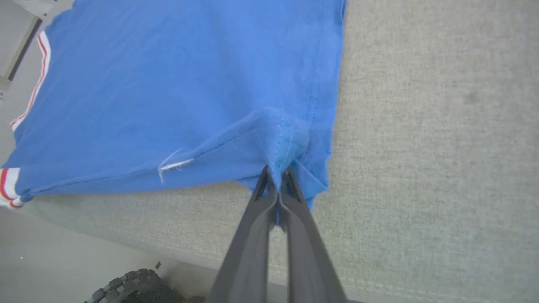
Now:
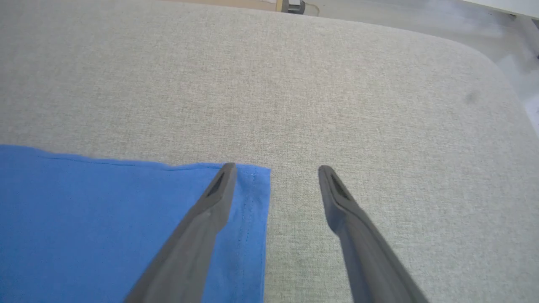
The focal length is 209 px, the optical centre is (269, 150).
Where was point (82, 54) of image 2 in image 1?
out of view
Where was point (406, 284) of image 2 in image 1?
on the gripper
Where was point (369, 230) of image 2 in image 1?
on the gripper
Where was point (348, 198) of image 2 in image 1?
on the gripper
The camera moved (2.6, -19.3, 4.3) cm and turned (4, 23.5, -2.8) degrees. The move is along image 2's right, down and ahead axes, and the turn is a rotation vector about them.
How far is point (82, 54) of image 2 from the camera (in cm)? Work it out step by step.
In image 1: out of view, so can't triangulate
Depth by eye ≈ 19.6 cm
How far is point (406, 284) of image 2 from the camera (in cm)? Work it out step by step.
In image 1: it moves with the camera, so can't triangulate
Depth by eye ≈ 5.3 cm
